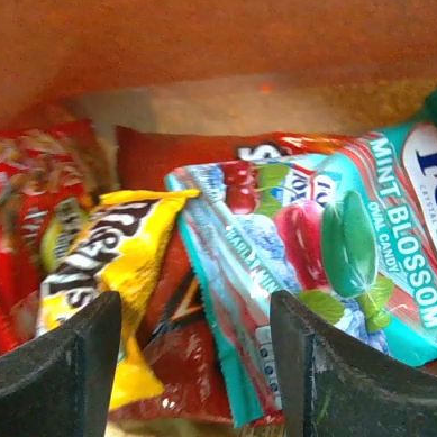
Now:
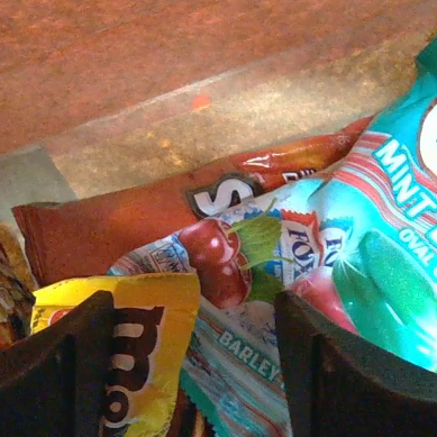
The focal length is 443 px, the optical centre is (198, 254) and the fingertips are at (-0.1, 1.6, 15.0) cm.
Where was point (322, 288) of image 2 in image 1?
[312, 219]
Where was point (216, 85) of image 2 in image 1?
[278, 79]
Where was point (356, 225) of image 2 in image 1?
[343, 181]
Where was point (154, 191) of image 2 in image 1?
[213, 140]
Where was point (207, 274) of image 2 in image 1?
[231, 190]
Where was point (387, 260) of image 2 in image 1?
[356, 217]
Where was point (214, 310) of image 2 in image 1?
[228, 213]
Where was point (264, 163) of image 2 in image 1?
[296, 142]
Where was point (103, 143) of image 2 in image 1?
[191, 100]
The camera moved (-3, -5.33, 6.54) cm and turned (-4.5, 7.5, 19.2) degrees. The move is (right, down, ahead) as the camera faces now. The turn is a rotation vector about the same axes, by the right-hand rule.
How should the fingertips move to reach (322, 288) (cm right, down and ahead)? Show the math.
In image 1: (312, 219)
Lens distortion: small
With the camera's turn undone = (312, 219) rotated by (4.5, -7.5, -19.2) degrees = (231, 160)
Shift in y = 160 − 288 = -128 px
Pixels from centre = 160 − 254 = -94 px
Depth = (focal length × move down − pixels from centre × move ahead) / shift = (443 × (-5.33) − (-94) × 6.54) / (-128) = (-2361.19 − (-614.76)) / (-128) = -1746.43 / (-128) = 13.6 cm
Right of the camera = (x − centre x) × depth / focal length = (322 − 198) × 13.6 / 443 = 3.8 cm
Down from the camera = (y − centre y) × depth / focal length = (288 − 254) × 13.6 / 443 = 1.0 cm
Offset = (right, down, depth) − fingertips = (3.8, 1.0, 13.6) − (-0.1, 1.6, 15.0) = (3.9, -0.6, -1.4) cm
Between the fingers? maybe
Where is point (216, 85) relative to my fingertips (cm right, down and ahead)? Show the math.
In image 1: (278, 79)
Lens distortion: small
With the camera's turn undone = (278, 79) rotated by (4.5, -7.5, -19.2) degrees = (153, 32)
Shift in x = 153 − 216 = -63 px
Pixels from centre = 153 − 198 = -45 px
Depth = (focal length × move right − pixels from centre × move ahead) / shift = (443 × (-3) − (-45) × 6.54) / (-63) = (-1329 − (-294.3)) / (-63) = -1034.7 / (-63) = 16.4 cm
Right of the camera = (x − centre x) × depth / focal length = (216 − 198) × 16.4 / 443 = 0.7 cm
Down from the camera = (y − centre y) × depth / focal length = (85 − 254) × 16.4 / 443 = -6.3 cm
Offset = (right, down, depth) − fingertips = (0.7, -6.3, 16.4) − (-0.1, 1.6, 15.0) = (0.8, -7.9, 1.4) cm
Between the fingers? no
